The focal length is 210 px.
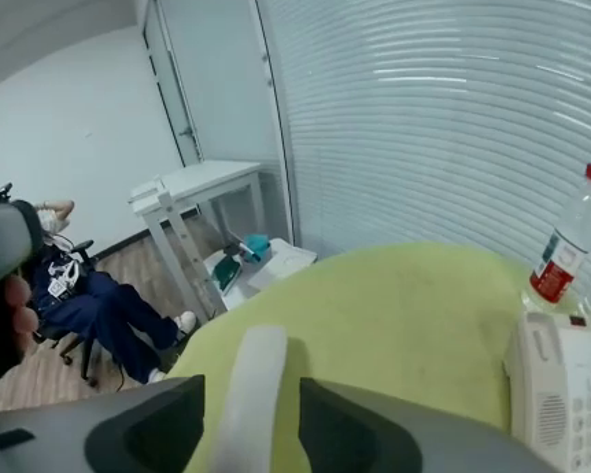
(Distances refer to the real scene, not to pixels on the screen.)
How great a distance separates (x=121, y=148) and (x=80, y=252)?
1.723 metres

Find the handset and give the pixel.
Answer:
(246, 428)

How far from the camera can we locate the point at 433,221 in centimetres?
54.1

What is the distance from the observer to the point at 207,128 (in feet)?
4.398

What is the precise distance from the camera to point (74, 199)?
5.165 feet

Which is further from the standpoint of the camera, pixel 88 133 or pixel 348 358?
pixel 88 133

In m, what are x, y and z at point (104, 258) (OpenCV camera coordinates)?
(-2.402, 0.182, 1.931)

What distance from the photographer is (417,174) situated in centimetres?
53.4

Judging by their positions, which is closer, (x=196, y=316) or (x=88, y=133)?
(x=196, y=316)

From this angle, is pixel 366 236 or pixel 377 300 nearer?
pixel 377 300

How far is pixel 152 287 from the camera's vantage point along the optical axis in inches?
56.19

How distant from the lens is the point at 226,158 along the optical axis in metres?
1.306

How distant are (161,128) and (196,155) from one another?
3.354ft

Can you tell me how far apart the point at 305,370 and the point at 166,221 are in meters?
2.936

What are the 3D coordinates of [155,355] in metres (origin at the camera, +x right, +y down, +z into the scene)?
(-0.641, 0.547, 0.709)

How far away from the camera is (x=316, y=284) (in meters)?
0.326

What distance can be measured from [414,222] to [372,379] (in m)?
0.511

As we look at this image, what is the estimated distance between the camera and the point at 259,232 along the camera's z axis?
116.0 centimetres
